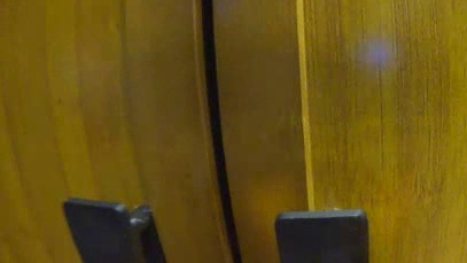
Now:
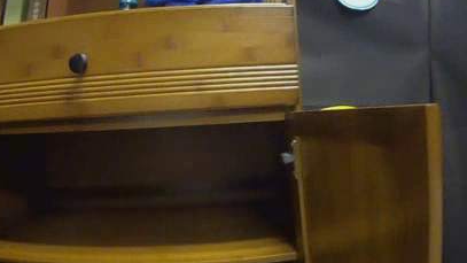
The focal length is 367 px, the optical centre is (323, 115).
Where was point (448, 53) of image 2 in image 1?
out of view
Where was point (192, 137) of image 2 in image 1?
hidden
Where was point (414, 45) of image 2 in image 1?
out of view
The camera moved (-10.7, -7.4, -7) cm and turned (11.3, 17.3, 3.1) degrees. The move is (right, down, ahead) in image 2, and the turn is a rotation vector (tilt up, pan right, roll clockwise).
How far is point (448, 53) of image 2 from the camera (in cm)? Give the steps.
Same point in image 1: out of view, so can't triangulate
Depth: about 120.3 cm
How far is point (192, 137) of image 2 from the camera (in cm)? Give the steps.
Same point in image 1: hidden, so can't triangulate
Depth: about 78.1 cm
